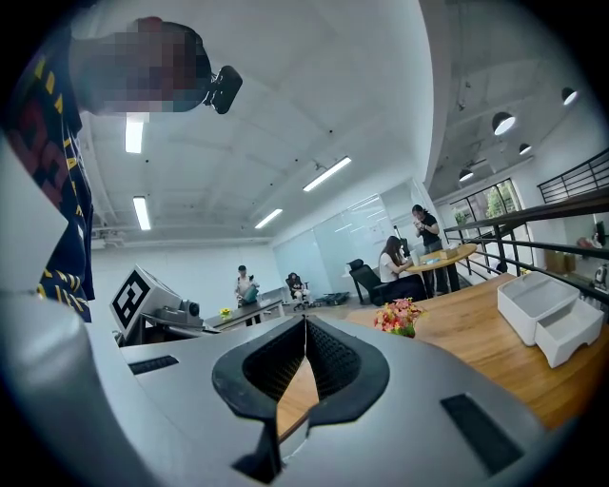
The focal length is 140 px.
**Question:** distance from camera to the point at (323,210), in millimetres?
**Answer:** The depth of the point at (323,210) is 4107 millimetres.

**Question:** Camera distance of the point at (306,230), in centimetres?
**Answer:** The point at (306,230) lies at roughly 448.9 centimetres from the camera.

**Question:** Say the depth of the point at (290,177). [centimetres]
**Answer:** Relative to the camera, the point at (290,177) sits at a depth of 359.2 centimetres.

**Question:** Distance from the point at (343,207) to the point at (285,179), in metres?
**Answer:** The real-world distance between the point at (285,179) and the point at (343,207) is approximately 1.757 metres.

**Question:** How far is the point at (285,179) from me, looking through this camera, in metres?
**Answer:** Seen from the camera, the point at (285,179) lies at a depth of 3.696 metres.

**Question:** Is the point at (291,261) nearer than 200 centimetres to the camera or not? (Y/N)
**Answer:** N

